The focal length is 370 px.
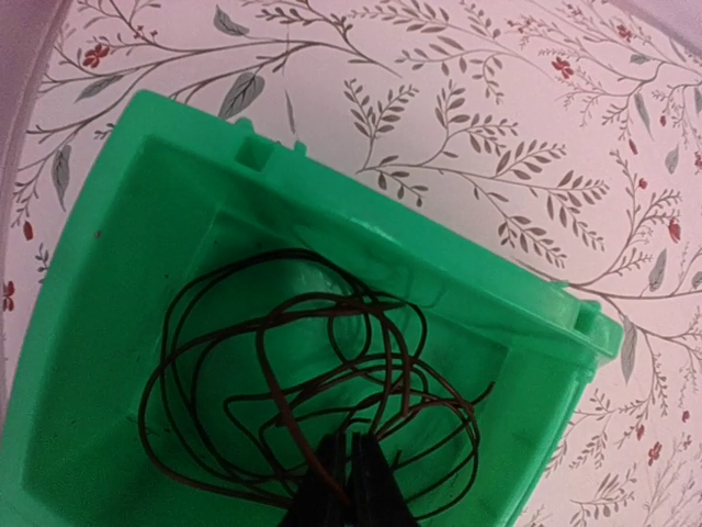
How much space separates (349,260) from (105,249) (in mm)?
74

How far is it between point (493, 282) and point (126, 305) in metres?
0.101

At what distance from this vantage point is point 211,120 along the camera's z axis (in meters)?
0.075

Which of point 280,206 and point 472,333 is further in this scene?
point 472,333

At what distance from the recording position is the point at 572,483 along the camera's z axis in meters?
0.161

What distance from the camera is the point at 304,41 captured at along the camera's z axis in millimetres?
158

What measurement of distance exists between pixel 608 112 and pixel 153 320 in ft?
0.858

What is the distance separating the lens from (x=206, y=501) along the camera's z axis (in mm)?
114

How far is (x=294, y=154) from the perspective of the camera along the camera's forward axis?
0.077 metres

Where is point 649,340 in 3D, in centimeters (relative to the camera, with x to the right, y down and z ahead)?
(18.3, 5.0, 17.1)

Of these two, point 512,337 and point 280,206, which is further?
point 512,337

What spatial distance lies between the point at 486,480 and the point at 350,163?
145 mm

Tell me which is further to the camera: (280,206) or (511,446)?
(511,446)

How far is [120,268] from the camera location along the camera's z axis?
86 mm

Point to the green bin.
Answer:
(472,296)

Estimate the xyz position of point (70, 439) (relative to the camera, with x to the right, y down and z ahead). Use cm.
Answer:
(-8.5, 5.5, 8.3)

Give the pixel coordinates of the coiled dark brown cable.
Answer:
(274, 384)

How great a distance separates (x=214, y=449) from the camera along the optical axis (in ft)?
0.444

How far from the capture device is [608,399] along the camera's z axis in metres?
0.166
